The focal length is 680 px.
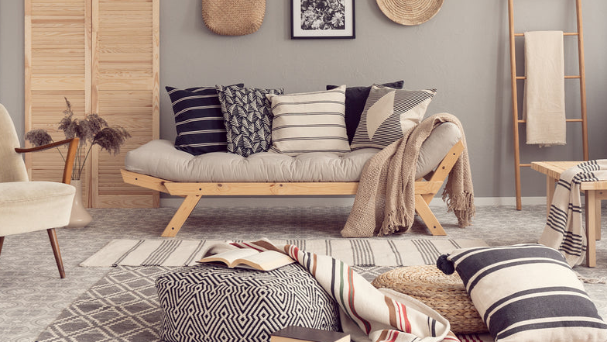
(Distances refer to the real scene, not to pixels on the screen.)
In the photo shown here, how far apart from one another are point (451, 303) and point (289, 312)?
57cm

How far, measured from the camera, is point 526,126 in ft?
16.4

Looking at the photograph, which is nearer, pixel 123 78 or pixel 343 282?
pixel 343 282

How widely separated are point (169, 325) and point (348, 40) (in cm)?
333

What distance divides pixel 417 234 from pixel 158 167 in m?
1.62

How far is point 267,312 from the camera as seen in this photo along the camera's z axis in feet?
6.93

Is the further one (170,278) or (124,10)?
(124,10)

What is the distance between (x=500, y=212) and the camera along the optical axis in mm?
4881

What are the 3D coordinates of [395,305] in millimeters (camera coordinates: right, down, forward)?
(297, 434, 2205)

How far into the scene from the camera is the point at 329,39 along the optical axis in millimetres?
5125

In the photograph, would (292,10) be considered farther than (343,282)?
Yes

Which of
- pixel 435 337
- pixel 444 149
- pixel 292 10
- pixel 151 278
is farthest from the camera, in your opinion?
pixel 292 10

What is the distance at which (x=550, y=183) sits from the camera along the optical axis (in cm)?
410

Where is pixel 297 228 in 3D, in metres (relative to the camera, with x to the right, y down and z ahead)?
(-0.04, 0.37, 4.35)

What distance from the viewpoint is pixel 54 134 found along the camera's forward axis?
5185mm

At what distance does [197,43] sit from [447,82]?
1911 millimetres

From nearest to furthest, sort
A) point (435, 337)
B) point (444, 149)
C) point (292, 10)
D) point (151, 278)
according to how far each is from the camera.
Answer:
1. point (435, 337)
2. point (151, 278)
3. point (444, 149)
4. point (292, 10)

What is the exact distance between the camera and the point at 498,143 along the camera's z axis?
16.9 ft

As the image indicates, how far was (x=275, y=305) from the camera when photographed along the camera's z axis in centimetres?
211

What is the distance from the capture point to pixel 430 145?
4.07 metres

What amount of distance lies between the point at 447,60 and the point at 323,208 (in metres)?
1.45

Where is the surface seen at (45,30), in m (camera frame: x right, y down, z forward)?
(-1.93, -1.05, 5.15)

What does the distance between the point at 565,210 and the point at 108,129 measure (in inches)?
112
